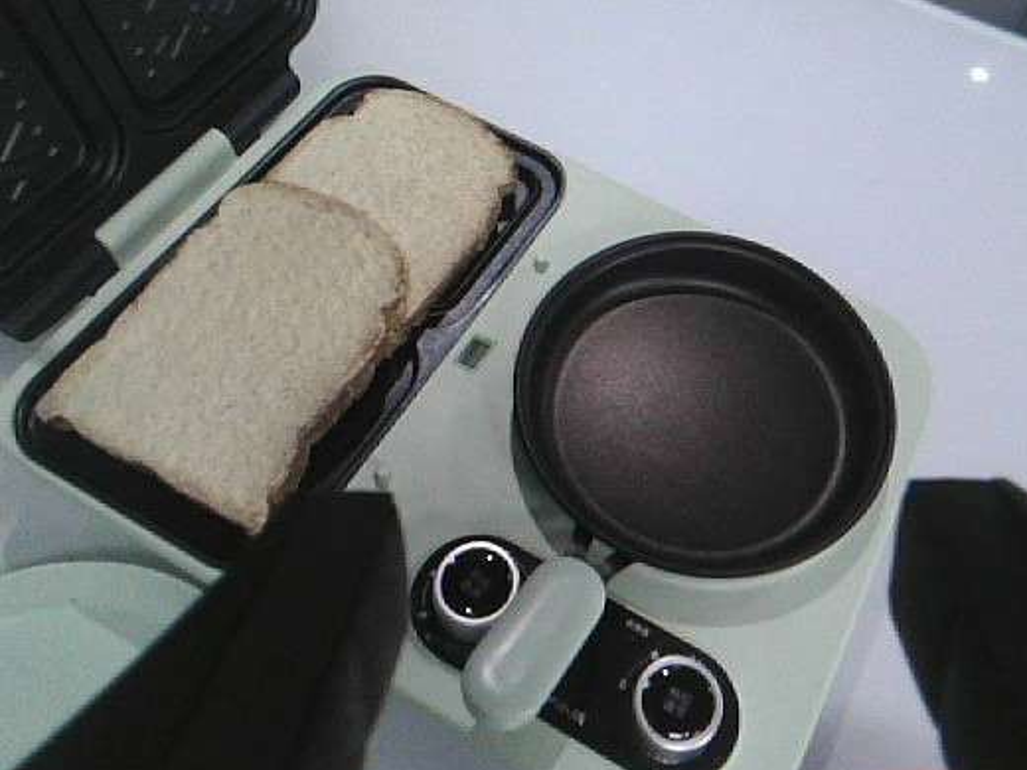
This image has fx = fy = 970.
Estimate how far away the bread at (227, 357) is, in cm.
38.4
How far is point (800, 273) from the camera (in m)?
0.448
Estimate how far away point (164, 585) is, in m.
0.400
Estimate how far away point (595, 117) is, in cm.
59.8
